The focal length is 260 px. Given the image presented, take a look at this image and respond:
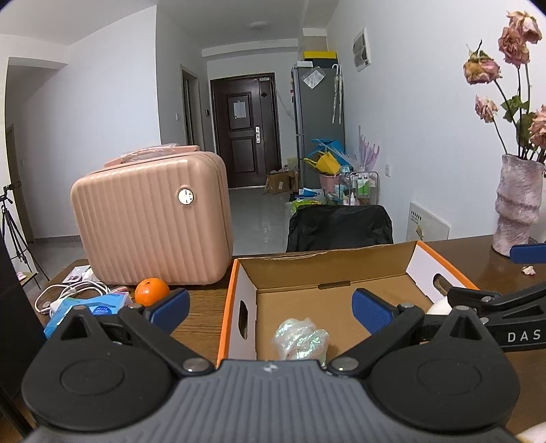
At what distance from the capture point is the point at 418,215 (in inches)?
49.89

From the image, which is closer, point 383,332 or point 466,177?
point 383,332

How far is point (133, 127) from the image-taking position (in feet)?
7.384

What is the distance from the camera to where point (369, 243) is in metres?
1.148

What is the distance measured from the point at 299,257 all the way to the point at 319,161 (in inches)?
89.86

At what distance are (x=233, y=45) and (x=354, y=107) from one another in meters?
2.679

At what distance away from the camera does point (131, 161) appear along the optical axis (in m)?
0.432

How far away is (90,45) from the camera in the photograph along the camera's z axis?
1834 millimetres

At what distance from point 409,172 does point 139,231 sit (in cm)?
146.1

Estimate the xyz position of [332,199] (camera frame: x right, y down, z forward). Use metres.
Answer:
(0.594, -0.278, 2.451)

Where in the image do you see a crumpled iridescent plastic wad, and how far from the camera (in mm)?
(302, 341), 254 mm

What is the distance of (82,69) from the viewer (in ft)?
6.356

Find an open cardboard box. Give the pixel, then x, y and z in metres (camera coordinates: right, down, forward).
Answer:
(328, 269), at (0.094, 0.069, 0.413)

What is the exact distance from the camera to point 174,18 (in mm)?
2185

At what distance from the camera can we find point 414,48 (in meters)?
0.966

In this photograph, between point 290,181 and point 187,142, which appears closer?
point 187,142

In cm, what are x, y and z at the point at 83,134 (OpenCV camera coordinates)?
(-219.8, -110.1, 223.6)

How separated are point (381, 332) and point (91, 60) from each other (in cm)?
343.6

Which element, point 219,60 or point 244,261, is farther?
point 219,60

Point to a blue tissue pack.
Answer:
(91, 305)

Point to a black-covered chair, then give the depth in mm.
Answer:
(338, 223), 1169 mm

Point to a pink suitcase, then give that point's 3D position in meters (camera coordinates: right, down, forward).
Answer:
[154, 218], at (-0.192, -0.016, 0.387)
